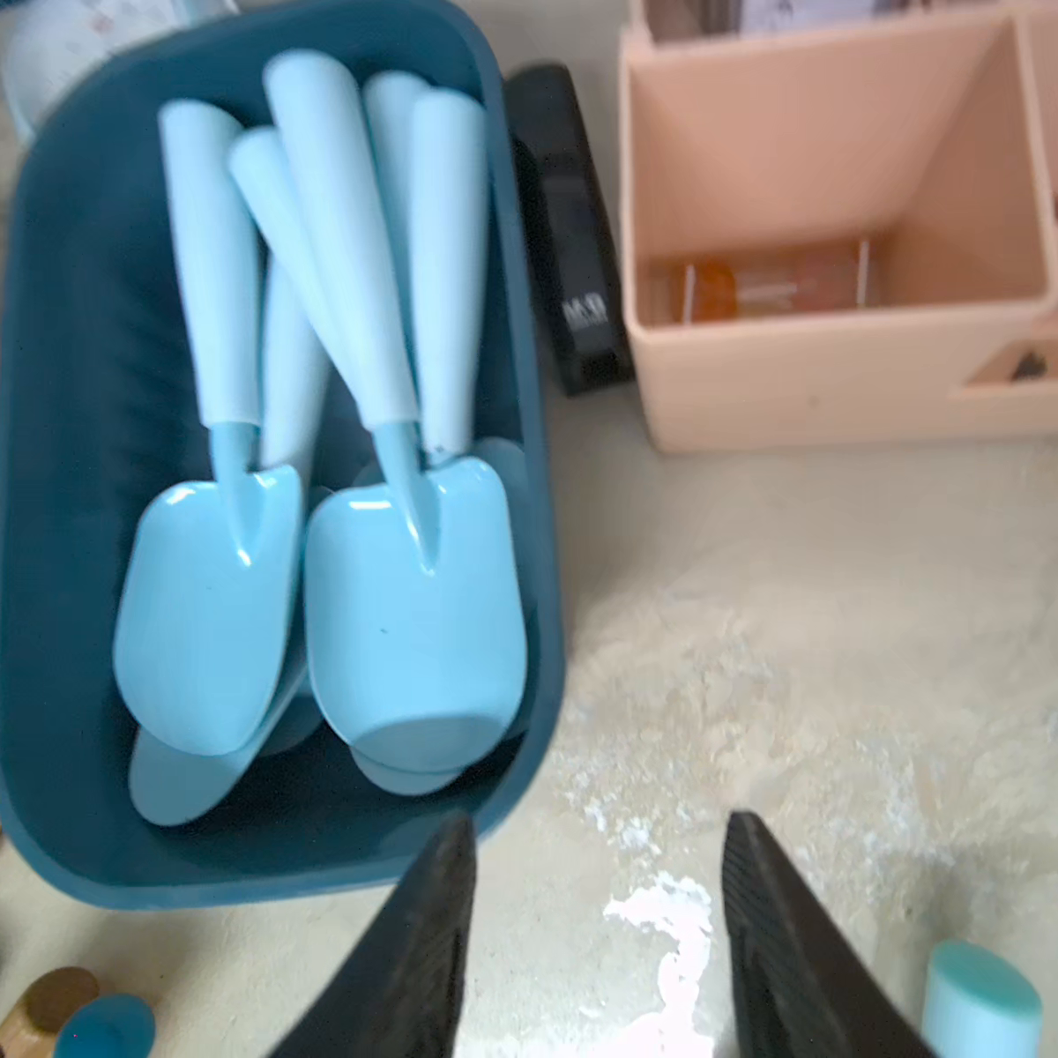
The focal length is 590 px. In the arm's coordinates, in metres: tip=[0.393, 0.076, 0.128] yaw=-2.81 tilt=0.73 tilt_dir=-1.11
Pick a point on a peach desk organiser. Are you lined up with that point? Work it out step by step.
Peach desk organiser: pixel (843, 384)
Going straight down, the gripper lands at: (638, 776)
Gap right in the image ≈ 0.056 m
Gap up in the image ≈ 0.096 m
Image right, in the arm's axes = (cos(yaw), sin(yaw)) = (cos(-2.81), sin(-2.81)) = (-0.946, -0.326)
Image up, in the arm's axes = (-sin(yaw), cos(yaw)) = (0.326, -0.946)
Move = gap right * image right + gap up * image up = 0.056 * (-0.946, -0.326) + 0.096 * (0.326, -0.946) = (-0.022, -0.109) m
Target = tip + move = (0.393, 0.076) + (-0.022, -0.109) = (0.371, -0.033) m
Length of the move = sqrt((-0.022)^2 + (-0.109)^2) = 0.111 m
Lined up (within 0.02 m)? 0.111 >= 0.02, so no
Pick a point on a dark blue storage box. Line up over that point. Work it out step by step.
Dark blue storage box: pixel (36, 459)
Going straight down, the gripper lands at: (638, 776)
Gap right in the image ≈ -0.183 m
Gap up in the image ≈ 0.089 m
Image right, in the arm's axes = (cos(yaw), sin(yaw)) = (cos(-2.81), sin(-2.81)) = (-0.946, -0.326)
Image up, in the arm's axes = (-sin(yaw), cos(yaw)) = (0.326, -0.946)
Move = gap right * image right + gap up * image up = -0.183 * (-0.946, -0.326) + 0.089 * (0.326, -0.946) = (0.202, -0.025) m
Target = tip + move = (0.393, 0.076) + (0.202, -0.025) = (0.595, 0.051) m
Length of the move = sqrt(0.202^2 + (-0.025)^2) = 0.204 m
Lined up already (within 0.02 m)? 0.204 >= 0.02, so no
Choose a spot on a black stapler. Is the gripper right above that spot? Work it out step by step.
Black stapler: pixel (567, 257)
Going straight down, the gripper lands at: (638, 776)
Gap right in the image ≈ -0.020 m
Gap up in the image ≈ 0.156 m
Image right, in the arm's axes = (cos(yaw), sin(yaw)) = (cos(-2.81), sin(-2.81)) = (-0.946, -0.326)
Image up, in the arm's axes = (-sin(yaw), cos(yaw)) = (0.326, -0.946)
Move = gap right * image right + gap up * image up = -0.020 * (-0.946, -0.326) + 0.156 * (0.326, -0.946) = (0.070, -0.141) m
Target = tip + move = (0.393, 0.076) + (0.070, -0.141) = (0.463, -0.065) m
Length of the move = sqrt(0.070^2 + (-0.141)^2) = 0.157 m
Lined up (within 0.02 m)? 0.157 >= 0.02, so no
